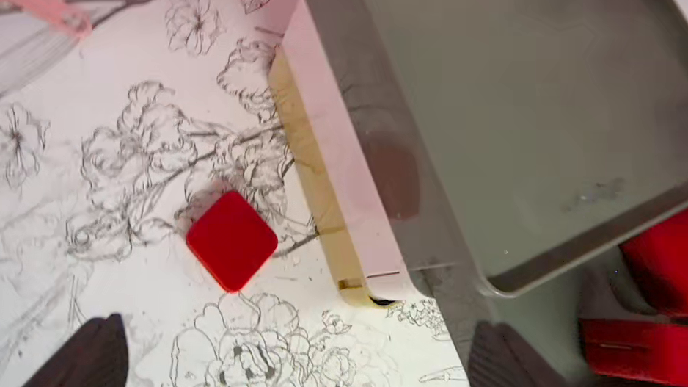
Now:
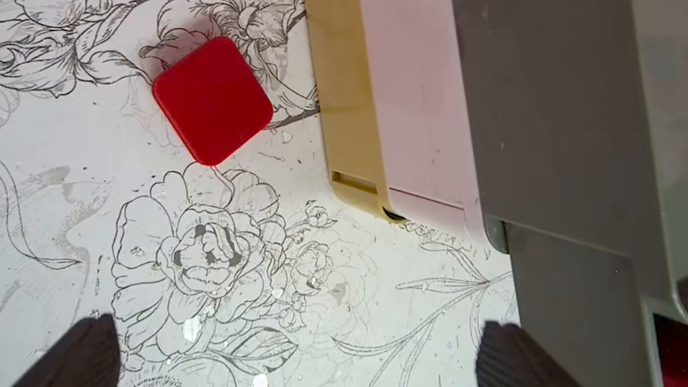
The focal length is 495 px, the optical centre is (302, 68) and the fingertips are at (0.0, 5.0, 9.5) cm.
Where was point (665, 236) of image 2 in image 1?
[470, 242]
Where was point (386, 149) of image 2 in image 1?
[357, 247]
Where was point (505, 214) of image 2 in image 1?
[417, 264]
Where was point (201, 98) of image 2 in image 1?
[219, 239]
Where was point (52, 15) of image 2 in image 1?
[111, 201]
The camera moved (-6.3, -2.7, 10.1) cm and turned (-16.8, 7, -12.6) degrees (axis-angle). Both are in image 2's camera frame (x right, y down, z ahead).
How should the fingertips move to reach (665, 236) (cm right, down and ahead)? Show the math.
Match in image 1: (470, 242)
Lens distortion: small
Without the rotation = (470, 242) rotated by (16.8, -7, 12.6) degrees = (374, 111)
Parallax in x = 374 - 665 = -291 px
Pixels from centre = 374 - 302 = 72 px
Depth = (focal length × move right - pixels from centre × move ahead) / parallax = (495 × (-6.3) - 72 × 10.1) / (-291) = (-3118.5 - 727.2) / (-291) = -3845.7 / (-291) = 13.2 cm
Right of the camera ≈ 9.7 cm
Down from the camera ≈ 4.2 cm
Offset = (right, down, depth) - fingertips = (9.7, 4.2, 13.2) - (0.0, 5.0, 9.5) = (9.7, -0.8, 3.7) cm
Between the fingers? no
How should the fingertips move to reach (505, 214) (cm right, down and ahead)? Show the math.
Match in image 1: (417, 264)
Lens distortion: small
Without the rotation = (417, 264) rotated by (16.8, -7, 12.6) degrees = (323, 121)
Parallax in x = 323 - 505 = -182 px
Pixels from centre = 323 - 302 = 21 px
Depth = (focal length × move right - pixels from centre × move ahead) / parallax = (495 × (-6.3) - 21 × 10.1) / (-182) = (-3118.5 - 212.1) / (-182) = -3330.6 / (-182) = 18.3 cm
Right of the camera ≈ 7.5 cm
Down from the camera ≈ 5.1 cm
Offset = (right, down, depth) - fingertips = (7.5, 5.1, 18.3) - (0.0, 5.0, 9.5) = (7.5, 0.1, 8.8) cm
Between the fingers? no
